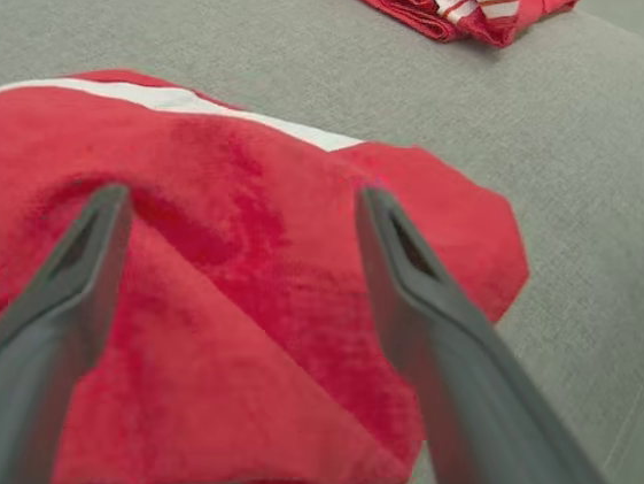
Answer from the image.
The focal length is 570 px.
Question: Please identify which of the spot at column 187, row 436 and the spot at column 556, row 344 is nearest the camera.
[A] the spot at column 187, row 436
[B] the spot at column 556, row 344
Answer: A

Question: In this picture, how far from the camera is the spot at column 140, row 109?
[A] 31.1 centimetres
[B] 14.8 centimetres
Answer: B

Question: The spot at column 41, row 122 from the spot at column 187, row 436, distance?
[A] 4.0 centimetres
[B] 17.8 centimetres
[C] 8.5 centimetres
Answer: C

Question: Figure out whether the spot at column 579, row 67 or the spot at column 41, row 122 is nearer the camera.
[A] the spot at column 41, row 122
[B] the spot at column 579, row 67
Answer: A

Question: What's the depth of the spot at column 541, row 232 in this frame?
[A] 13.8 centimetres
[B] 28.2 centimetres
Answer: B

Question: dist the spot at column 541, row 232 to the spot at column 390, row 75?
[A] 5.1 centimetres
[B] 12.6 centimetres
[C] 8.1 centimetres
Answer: B

